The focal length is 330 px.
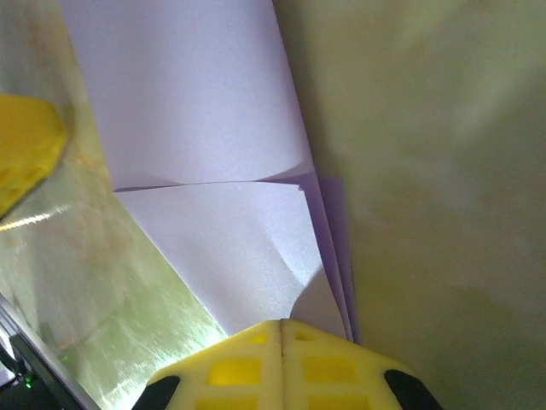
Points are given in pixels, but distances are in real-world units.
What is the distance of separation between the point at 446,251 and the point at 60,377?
37.7 cm

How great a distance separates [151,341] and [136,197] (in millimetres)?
74

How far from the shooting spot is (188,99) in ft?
0.294

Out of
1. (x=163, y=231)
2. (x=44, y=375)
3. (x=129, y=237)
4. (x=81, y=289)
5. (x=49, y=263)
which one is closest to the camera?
(x=163, y=231)

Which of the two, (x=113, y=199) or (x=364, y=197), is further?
(x=113, y=199)

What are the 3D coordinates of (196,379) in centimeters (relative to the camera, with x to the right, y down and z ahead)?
(-1.5, 3.3, 6.3)

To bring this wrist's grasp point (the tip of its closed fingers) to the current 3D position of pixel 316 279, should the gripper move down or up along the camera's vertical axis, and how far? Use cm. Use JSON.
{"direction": "up", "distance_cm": 1.8}

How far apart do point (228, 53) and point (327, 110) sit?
0.028 m

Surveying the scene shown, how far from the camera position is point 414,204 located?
6.2 centimetres

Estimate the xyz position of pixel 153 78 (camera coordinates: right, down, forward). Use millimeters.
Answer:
(-35, -37, 96)

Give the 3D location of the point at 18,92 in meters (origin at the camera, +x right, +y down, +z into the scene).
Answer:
(-0.137, -0.060, 0.175)

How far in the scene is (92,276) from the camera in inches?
7.12

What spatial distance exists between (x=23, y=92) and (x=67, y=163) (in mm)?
50

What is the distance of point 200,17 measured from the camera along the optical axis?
0.078 m

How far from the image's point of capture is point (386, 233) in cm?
6.7

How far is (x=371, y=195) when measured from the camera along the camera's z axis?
67 millimetres

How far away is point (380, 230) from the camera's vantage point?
0.068 m

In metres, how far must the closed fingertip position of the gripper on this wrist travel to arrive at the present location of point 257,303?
0.011

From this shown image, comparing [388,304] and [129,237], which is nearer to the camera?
[388,304]

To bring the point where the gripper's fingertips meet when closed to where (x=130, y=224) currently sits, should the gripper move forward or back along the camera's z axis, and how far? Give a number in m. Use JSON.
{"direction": "forward", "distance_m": 0.043}

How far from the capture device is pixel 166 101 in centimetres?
9.6

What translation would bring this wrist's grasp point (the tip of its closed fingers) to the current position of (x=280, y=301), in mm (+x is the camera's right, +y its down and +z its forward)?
(0, -10, -2)

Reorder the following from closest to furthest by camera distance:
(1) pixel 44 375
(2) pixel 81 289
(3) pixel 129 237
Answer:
1. (3) pixel 129 237
2. (2) pixel 81 289
3. (1) pixel 44 375

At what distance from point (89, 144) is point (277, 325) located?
11.1 cm

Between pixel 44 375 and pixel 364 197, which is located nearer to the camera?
pixel 364 197

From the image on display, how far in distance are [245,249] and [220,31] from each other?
5.6 centimetres

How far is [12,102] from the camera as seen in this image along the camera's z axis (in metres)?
0.122
